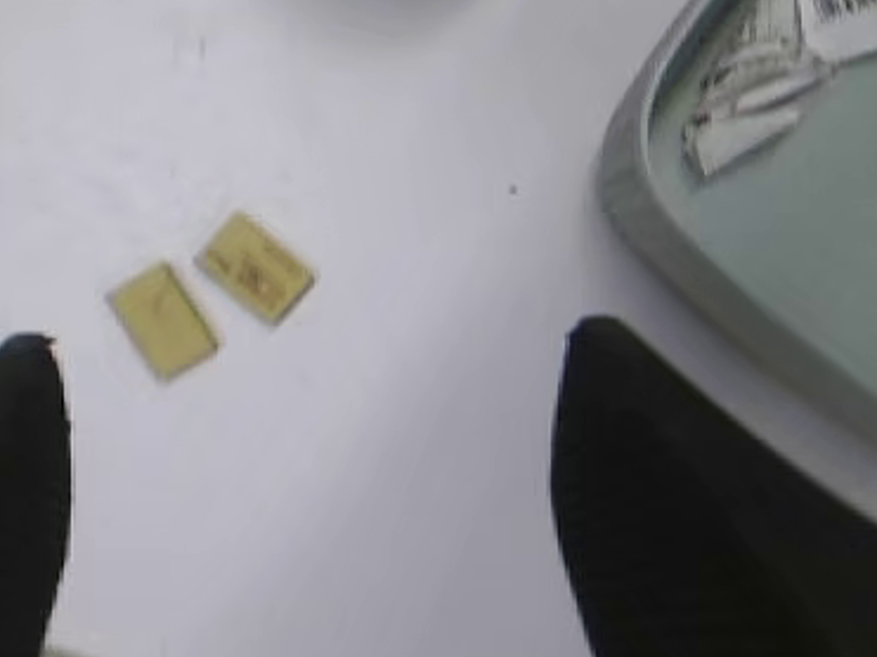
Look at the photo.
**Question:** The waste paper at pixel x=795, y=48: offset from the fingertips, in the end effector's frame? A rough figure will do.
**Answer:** You'd move 15 cm right, 4 cm down and 24 cm forward.

